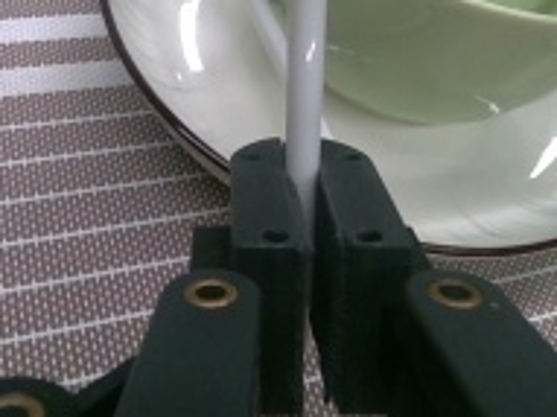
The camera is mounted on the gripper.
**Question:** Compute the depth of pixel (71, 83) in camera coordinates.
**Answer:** I'd estimate 0.189 metres.

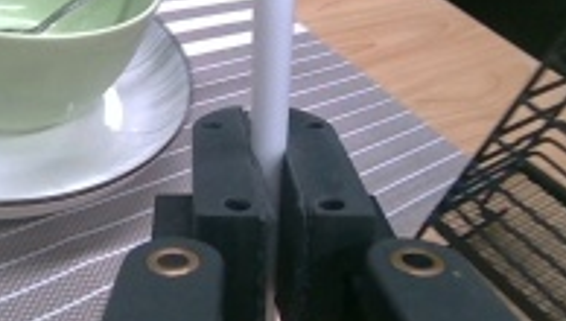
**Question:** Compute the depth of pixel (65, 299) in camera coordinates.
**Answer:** I'd estimate 0.216 metres.

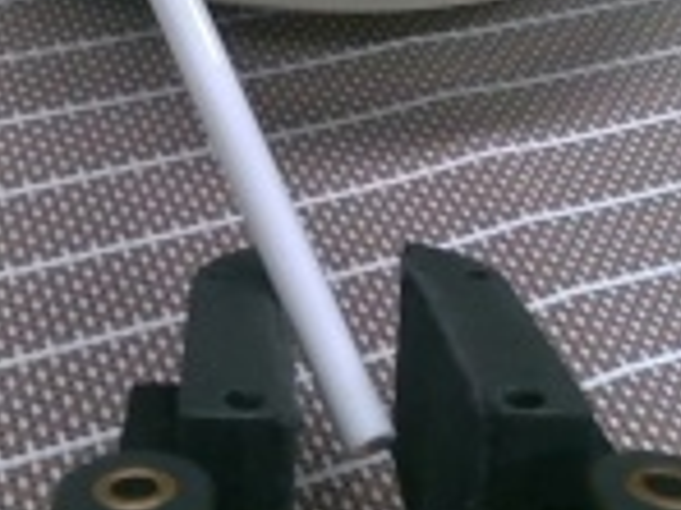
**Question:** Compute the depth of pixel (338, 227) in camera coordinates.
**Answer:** I'd estimate 0.139 metres.

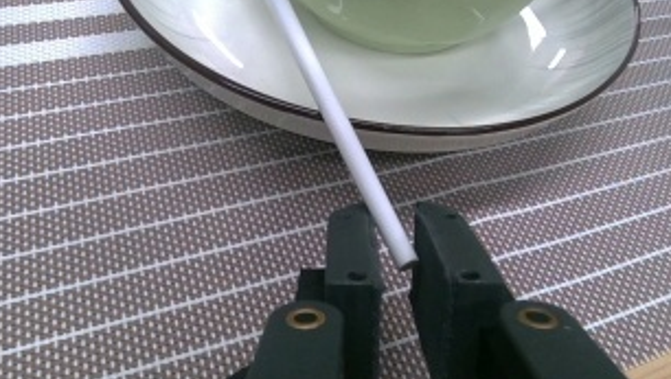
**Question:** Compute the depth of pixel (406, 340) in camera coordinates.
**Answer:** I'd estimate 0.116 metres.

